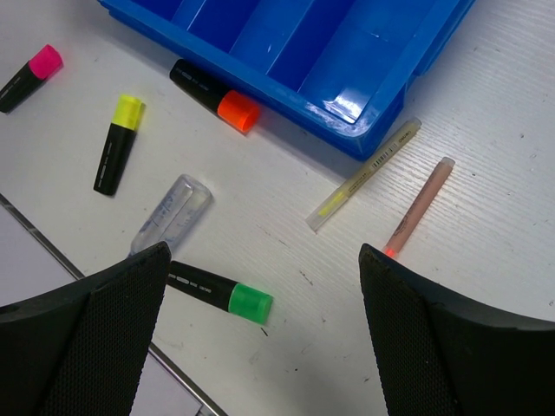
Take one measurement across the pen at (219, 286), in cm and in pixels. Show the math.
True span ≈ 2.6 cm
Endpoints: (212, 305), (224, 277)
Span in the image = √((224 - 212)² + (305 - 277)²) = 30 px
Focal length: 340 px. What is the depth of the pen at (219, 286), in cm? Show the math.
Depth = focal length × true span / span in the image = 340 × 2.6 / 30 = 29.5 cm
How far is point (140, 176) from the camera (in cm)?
34.9
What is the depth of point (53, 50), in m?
0.392
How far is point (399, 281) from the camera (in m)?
0.101
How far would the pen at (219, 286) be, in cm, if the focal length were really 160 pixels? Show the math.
Depth = focal length × true span / span in the image = 160 × 2.6 / 30 = 13.9 cm
